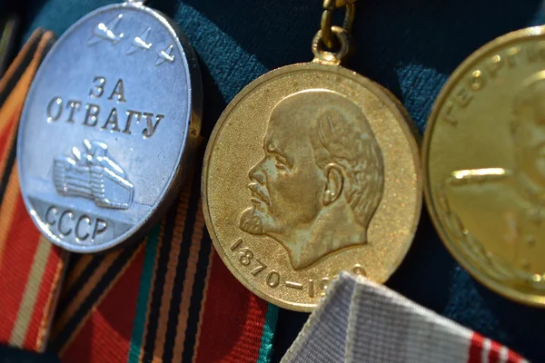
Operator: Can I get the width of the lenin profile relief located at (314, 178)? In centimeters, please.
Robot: 1.7 cm
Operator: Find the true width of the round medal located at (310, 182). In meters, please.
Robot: 0.032 m
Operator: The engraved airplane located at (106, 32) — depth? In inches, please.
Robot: 5.0 in
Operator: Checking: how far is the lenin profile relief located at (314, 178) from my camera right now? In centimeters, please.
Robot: 10.8 cm
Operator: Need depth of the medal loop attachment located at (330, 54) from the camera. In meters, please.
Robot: 0.109 m
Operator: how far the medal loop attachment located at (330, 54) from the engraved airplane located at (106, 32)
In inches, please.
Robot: 1.5 in
